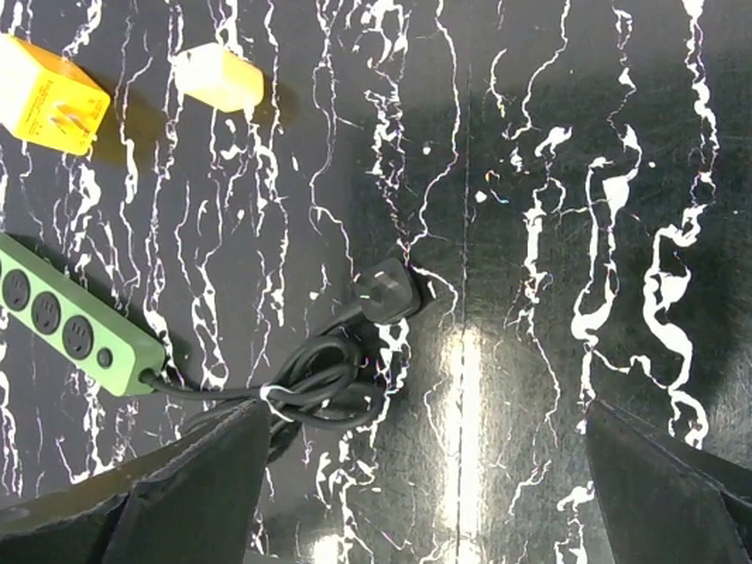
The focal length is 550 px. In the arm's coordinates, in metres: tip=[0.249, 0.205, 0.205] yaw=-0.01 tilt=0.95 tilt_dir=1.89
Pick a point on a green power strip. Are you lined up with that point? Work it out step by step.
Green power strip: pixel (76, 323)
Going straight down, the gripper lands at: (568, 378)
Gap right in the image ≈ -0.387 m
Gap up in the image ≈ 0.043 m
Image right, in the arm's axes = (cos(yaw), sin(yaw)) = (cos(-0.01), sin(-0.01)) = (1.000, -0.010)
Image up, in the arm's axes = (-sin(yaw), cos(yaw)) = (0.010, 1.000)
Move = gap right × image right + gap up × image up = -0.387 × (1.000, -0.010) + 0.043 × (0.010, 1.000) = (-0.387, 0.047) m
New position = tip + move = (0.249, 0.205) + (-0.387, 0.047) = (-0.138, 0.252) m
Length of the move = √((-0.387)² + 0.047²) = 0.390 m
Lined up (within 0.02 m)? 0.390 ≥ 0.02, so no
